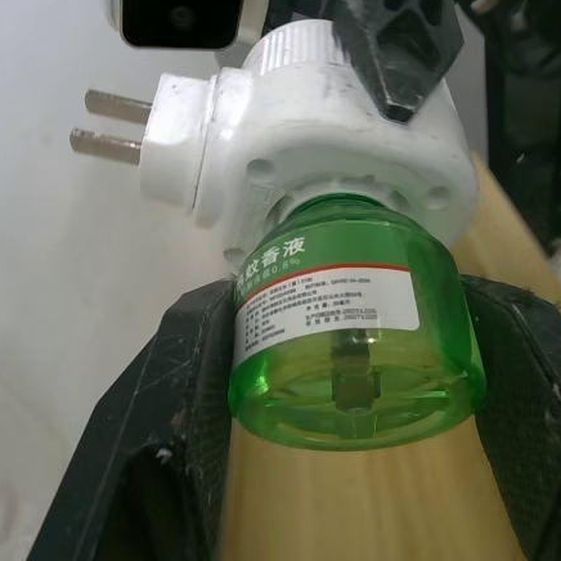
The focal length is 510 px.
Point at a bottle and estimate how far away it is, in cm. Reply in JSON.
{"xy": [358, 351], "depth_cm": 6.9}
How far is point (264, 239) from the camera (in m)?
0.086
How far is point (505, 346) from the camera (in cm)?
7.4
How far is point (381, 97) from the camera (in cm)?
9.0
